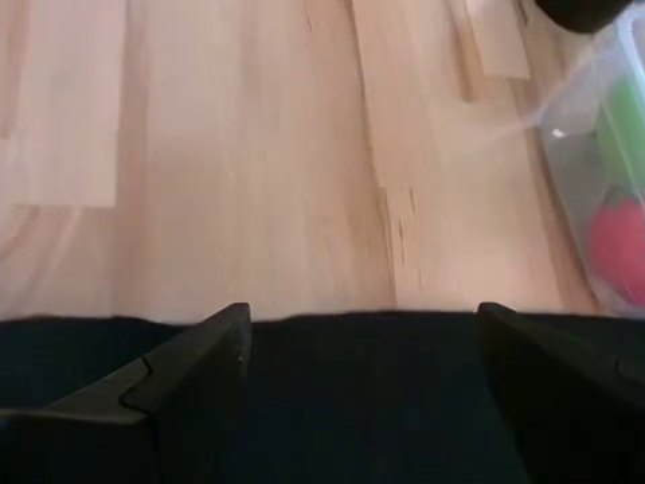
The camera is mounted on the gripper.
Prompt: Would rotating the camera to the left push the light green toy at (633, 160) further from the centre of view?
Options: yes | no
Response: yes

Prompt: If someone wants to set a spoon beside the light green toy on the side opposite the gripper, which side, right or left, in the camera's view should they use?
Options: right | left
Response: right

Prompt: Of two statements, 'the produce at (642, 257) is left of the centre' and 'the produce is right of the centre', which is true, the first or the second?
Options: the second | the first
Response: the second

